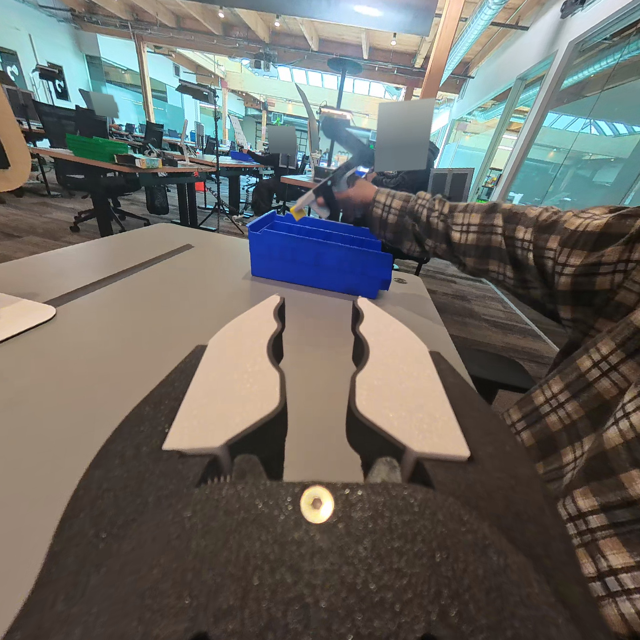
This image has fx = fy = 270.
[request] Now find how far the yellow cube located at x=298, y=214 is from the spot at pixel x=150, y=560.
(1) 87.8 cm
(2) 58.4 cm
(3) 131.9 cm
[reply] (2) 58.4 cm
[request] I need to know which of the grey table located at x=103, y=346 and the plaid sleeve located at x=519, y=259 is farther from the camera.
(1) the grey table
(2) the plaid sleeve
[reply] (2) the plaid sleeve
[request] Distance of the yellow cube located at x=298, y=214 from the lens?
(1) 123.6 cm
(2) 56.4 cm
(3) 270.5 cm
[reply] (2) 56.4 cm
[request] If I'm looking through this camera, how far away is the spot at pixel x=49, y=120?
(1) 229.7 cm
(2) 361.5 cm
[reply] (1) 229.7 cm
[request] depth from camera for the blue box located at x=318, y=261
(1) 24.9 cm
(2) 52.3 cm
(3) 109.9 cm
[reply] (2) 52.3 cm
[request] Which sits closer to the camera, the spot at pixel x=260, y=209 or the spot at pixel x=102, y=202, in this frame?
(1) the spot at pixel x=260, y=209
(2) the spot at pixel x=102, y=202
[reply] (2) the spot at pixel x=102, y=202
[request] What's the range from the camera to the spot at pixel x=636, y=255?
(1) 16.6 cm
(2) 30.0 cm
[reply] (2) 30.0 cm
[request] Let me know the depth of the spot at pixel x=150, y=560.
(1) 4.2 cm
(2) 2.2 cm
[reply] (1) 4.2 cm
